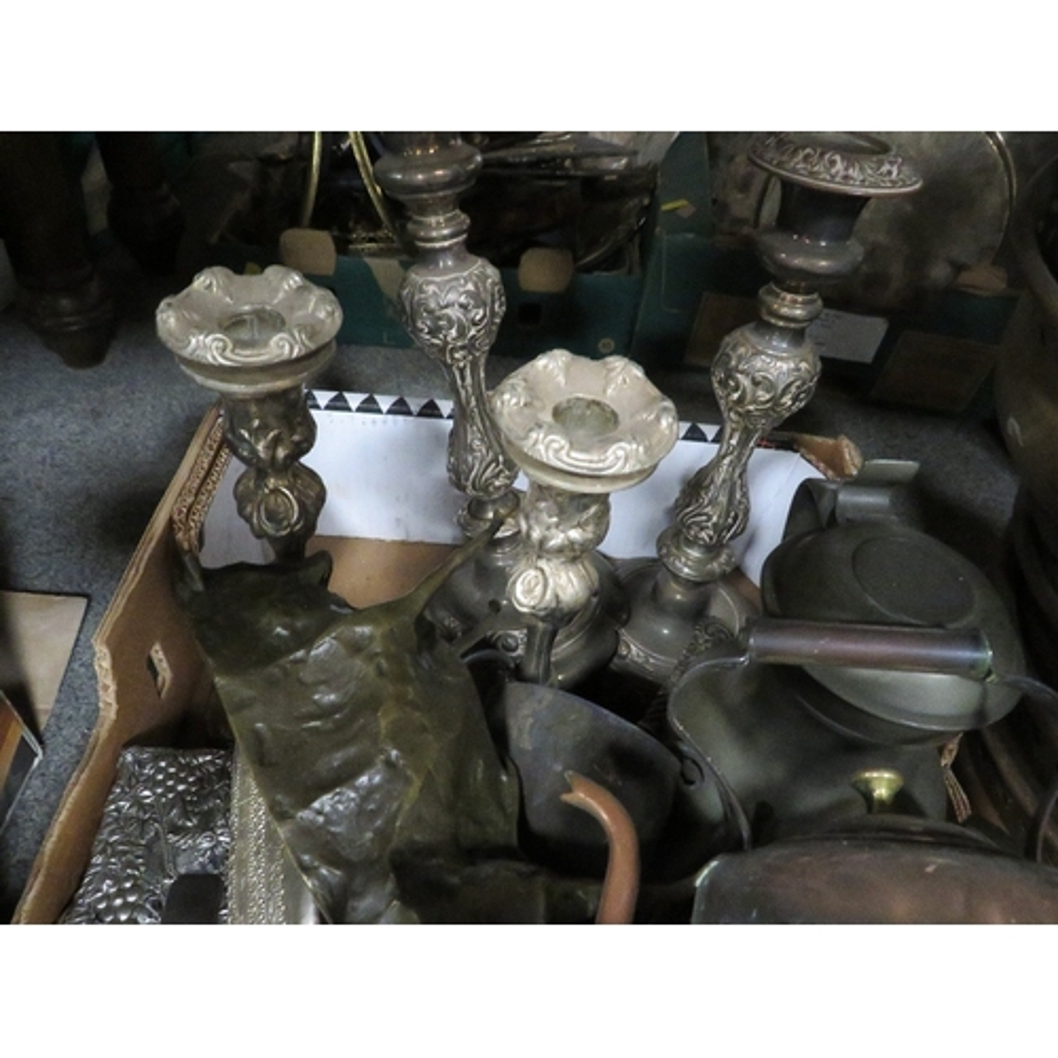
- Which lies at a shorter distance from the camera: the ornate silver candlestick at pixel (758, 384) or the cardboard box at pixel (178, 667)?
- The closer one is the ornate silver candlestick.
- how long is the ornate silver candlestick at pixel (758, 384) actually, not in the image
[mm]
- I make the ornate silver candlestick at pixel (758, 384) about 277 mm.
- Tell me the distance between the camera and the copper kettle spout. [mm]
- Looks like 473 mm.
